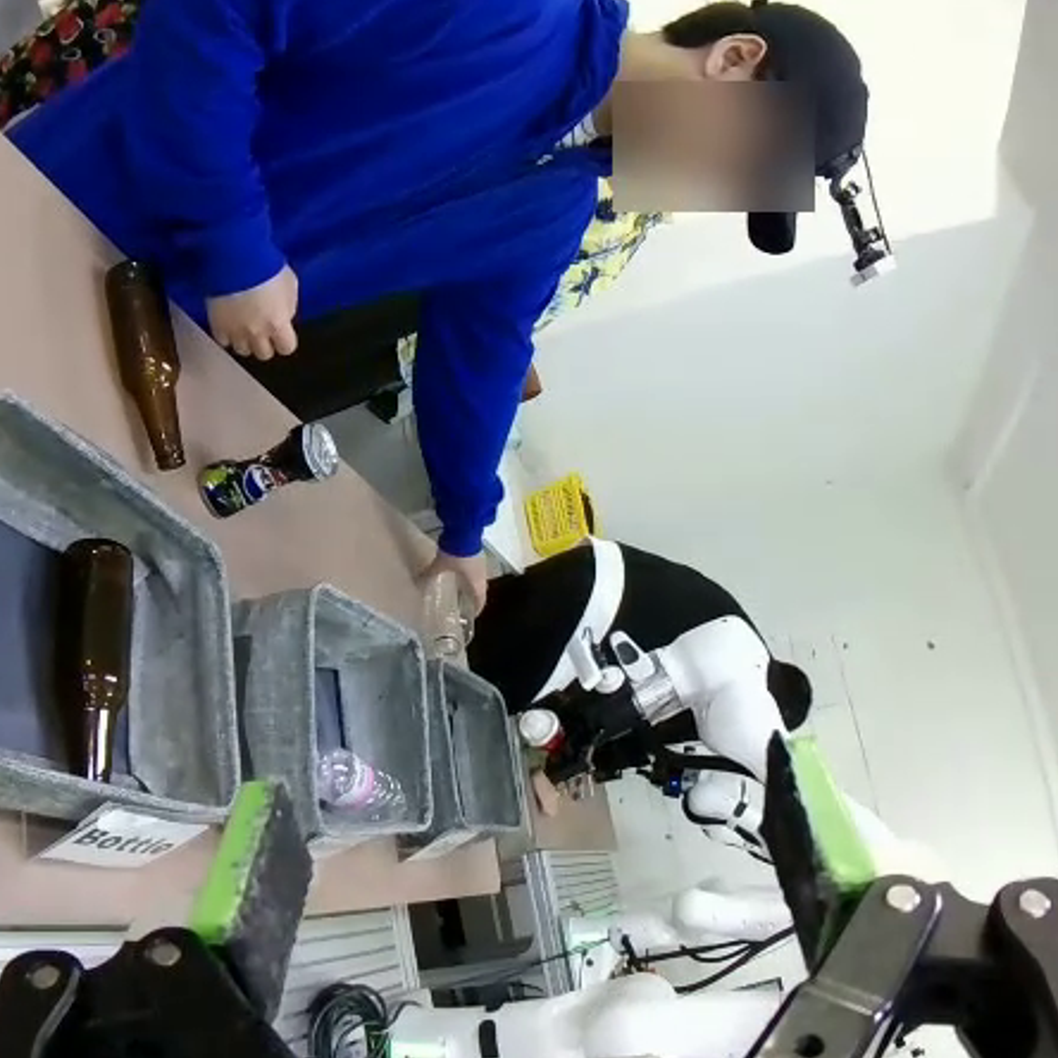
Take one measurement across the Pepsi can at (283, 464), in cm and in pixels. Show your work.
True size ≈ 13.9 cm
Opposite edges: (204, 498), (334, 443)
Size in pixels = sqrt((334 - 204)^2 + (498 - 443)^2) = 141 px
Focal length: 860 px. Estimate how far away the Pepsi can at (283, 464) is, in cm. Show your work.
Depth = focal length * true size / size in pixels = 860 * 13.9 / 141 = 84.8 cm
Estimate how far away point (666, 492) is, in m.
3.42
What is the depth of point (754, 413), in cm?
294.8
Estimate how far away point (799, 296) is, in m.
2.39
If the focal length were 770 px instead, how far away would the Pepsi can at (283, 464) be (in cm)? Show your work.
Depth = focal length * true size / size in pixels = 770 * 13.9 / 141 = 75.9 cm
